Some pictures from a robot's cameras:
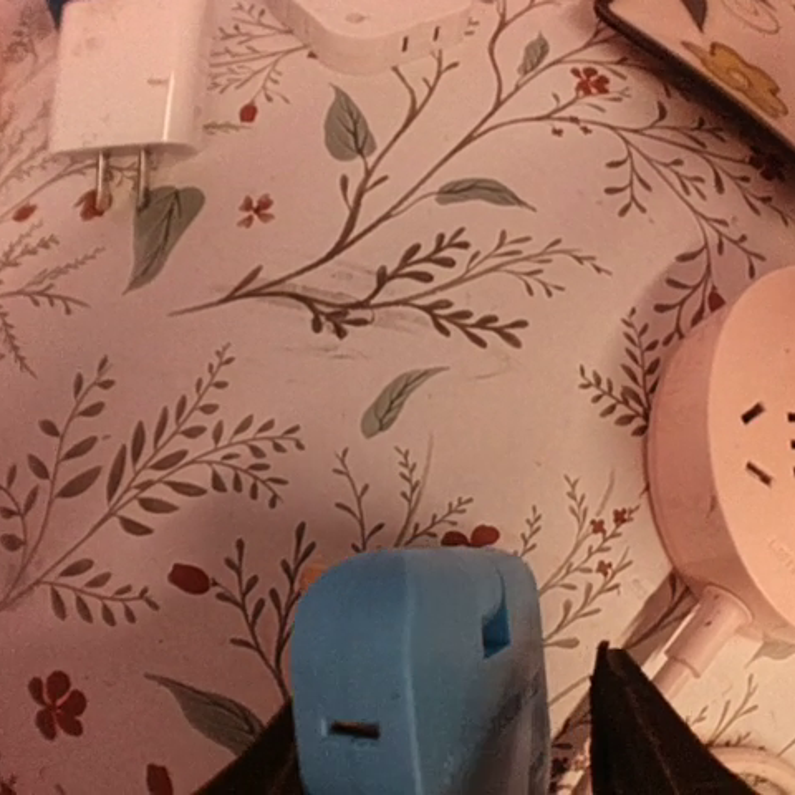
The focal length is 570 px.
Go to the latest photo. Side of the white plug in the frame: left.
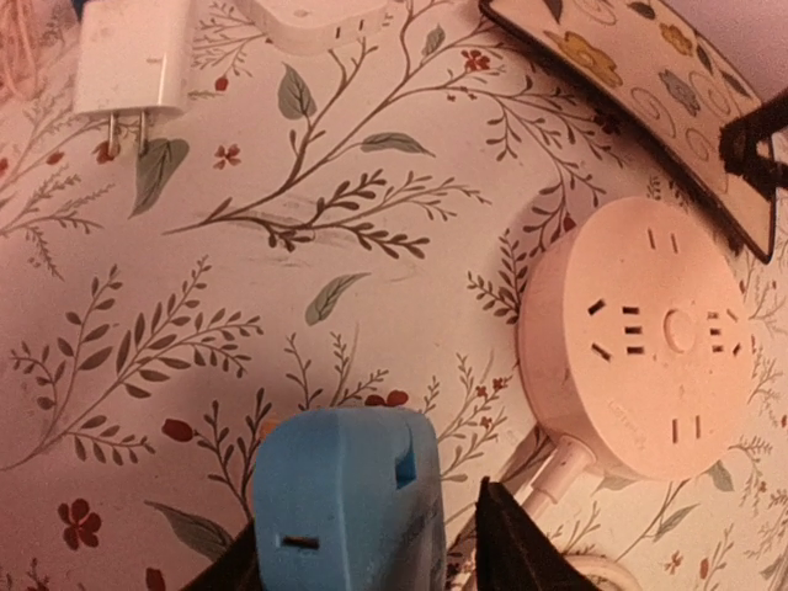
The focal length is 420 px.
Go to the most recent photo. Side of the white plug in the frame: left.
